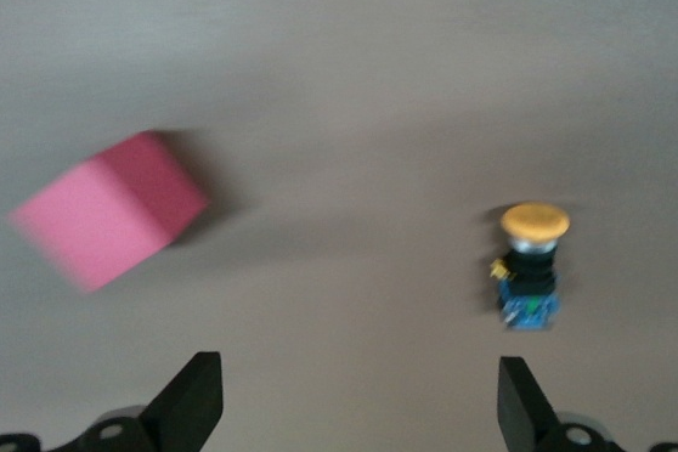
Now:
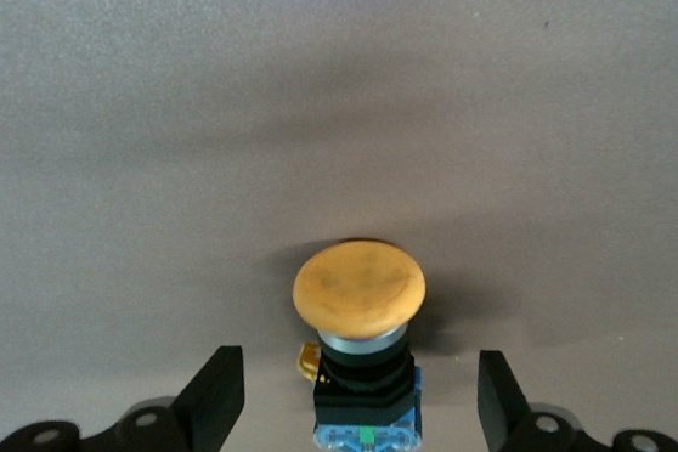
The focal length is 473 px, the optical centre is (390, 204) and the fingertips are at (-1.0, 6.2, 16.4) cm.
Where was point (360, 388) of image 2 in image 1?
[531, 276]
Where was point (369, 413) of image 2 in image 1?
[534, 291]
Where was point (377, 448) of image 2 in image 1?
[535, 316]
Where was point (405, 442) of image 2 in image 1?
[551, 310]
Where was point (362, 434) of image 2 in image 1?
[528, 306]
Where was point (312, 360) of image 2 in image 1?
[497, 267]
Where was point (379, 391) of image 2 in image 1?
[540, 278]
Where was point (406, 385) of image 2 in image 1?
[553, 277]
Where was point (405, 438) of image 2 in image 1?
[551, 307]
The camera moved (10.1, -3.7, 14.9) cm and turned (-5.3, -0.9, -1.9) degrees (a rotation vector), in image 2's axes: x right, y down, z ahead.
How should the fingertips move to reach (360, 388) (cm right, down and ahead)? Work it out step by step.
In image 1: (531, 276)
Lens distortion: small
Without the rotation = (531, 276) rotated by (5.3, 0.9, 1.9) degrees = (536, 237)
Parallax in x = 536 - 360 = 176 px
Pixels from centre = 536 - 390 = 146 px
Depth = (focal length × move right - pixels from centre × move ahead) / parallax = (473 × 10.1 - 146 × 14.9) / 176 = (4777.3 - 2175.4) / 176 = 2601.9 / 176 = 14.8 cm
Right of the camera = (x - centre x) × depth / focal length = (360 - 390) × 14.8 / 473 = -0.9 cm
Down from the camera = (y - centre y) × depth / focal length = (388 - 204) × 14.8 / 473 = 5.8 cm
Offset = (right, down, depth) - fingertips = (-0.9, 5.8, 14.8) - (-1.0, 6.2, 16.4) = (0.1, -0.4, -1.6) cm
Would closing now pinch that exact spot? yes
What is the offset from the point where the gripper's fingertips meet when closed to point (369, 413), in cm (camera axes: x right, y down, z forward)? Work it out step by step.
In image 1: (534, 291)
Lens distortion: small
Without the rotation = (534, 291) rotated by (5.3, 0.9, 1.9) degrees = (538, 251)
Parallax in x = 538 - 369 = 169 px
Pixels from centre = 538 - 390 = 148 px
Depth = (focal length × move right - pixels from centre × move ahead) / parallax = (473 × 10.1 - 148 × 14.9) / 169 = (4777.3 - 2205.2) / 169 = 2572.1 / 169 = 15.2 cm
Right of the camera = (x - centre x) × depth / focal length = (369 - 390) × 15.2 / 473 = -0.7 cm
Down from the camera = (y - centre y) × depth / focal length = (413 - 204) × 15.2 / 473 = 6.7 cm
Offset = (right, down, depth) - fingertips = (-0.7, 6.7, 15.2) - (-1.0, 6.2, 16.4) = (0.3, 0.5, -1.2) cm
Would closing now pinch that exact spot? yes
